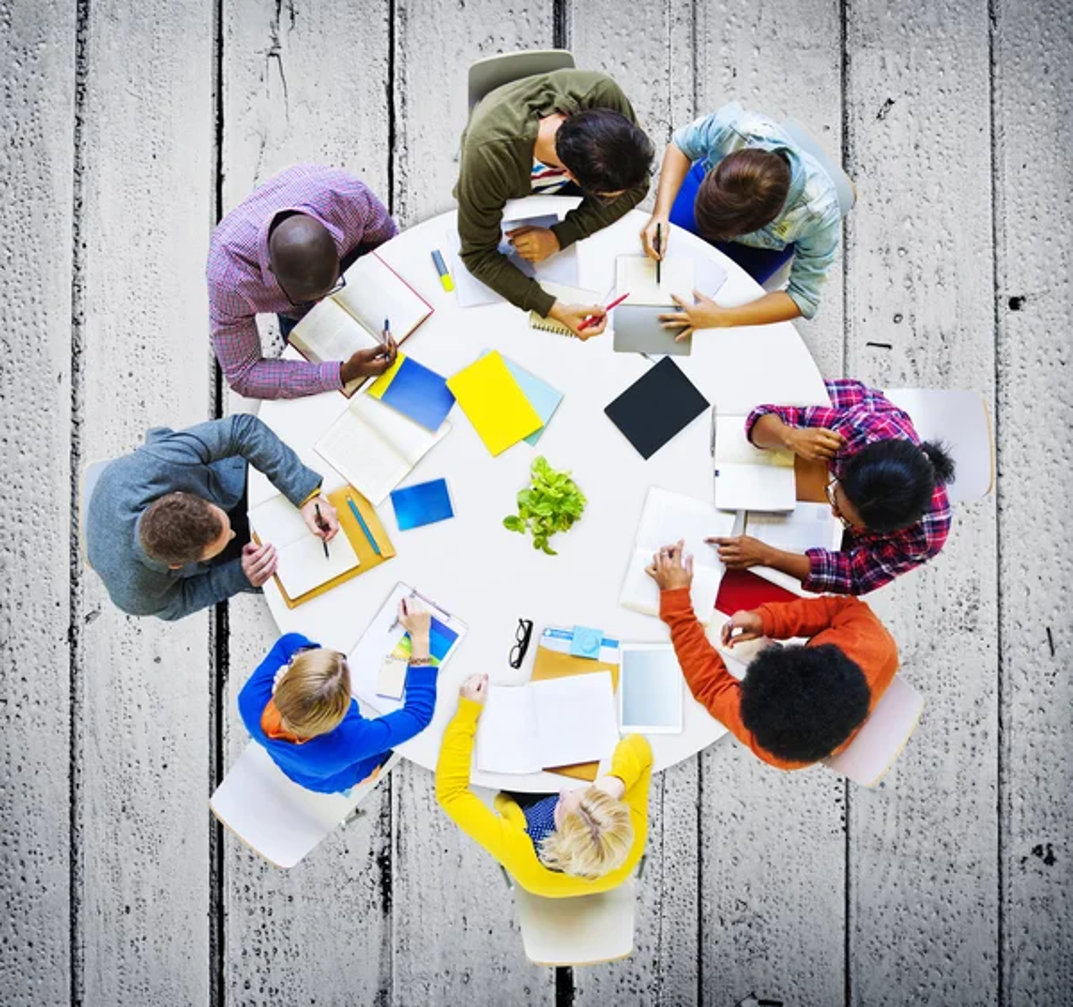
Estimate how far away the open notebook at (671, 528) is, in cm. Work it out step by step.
Opposite edges: (687, 496), (655, 616)
True size across the view ~ 28.4 cm
Size in the image = sqrt((687 - 655)**2 + (616 - 496)**2) = 124 px
Focal length ~ 880 px
Distance from the camera = focal length * true size / size in the image = 880 * 28.4 / 124 = 201.5 cm
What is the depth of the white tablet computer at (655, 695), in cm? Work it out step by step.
Opposite edges: (651, 644), (651, 734)
True size across the view ~ 20.5 cm
Size in the image = 734 - 644 = 90 px
Distance from the camera = focal length * true size / size in the image = 880 * 20.5 / 90 = 200.4 cm
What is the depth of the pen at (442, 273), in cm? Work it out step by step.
Opposite edges: (434, 249), (450, 292)
True size across the view ~ 10.8 cm
Size in the image = sqrt((450 - 434)**2 + (292 - 249)**2) = 46 px
Distance from the camera = focal length * true size / size in the image = 880 * 10.8 / 46 = 206.6 cm
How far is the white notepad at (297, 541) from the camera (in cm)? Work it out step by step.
Opposite edges: (276, 495), (324, 585)
True size across the view ~ 23.4 cm
Size in the image = sqrt((324 - 276)**2 + (585 - 495)**2) = 102 px
Distance from the camera = focal length * true size / size in the image = 880 * 23.4 / 102 = 201.9 cm
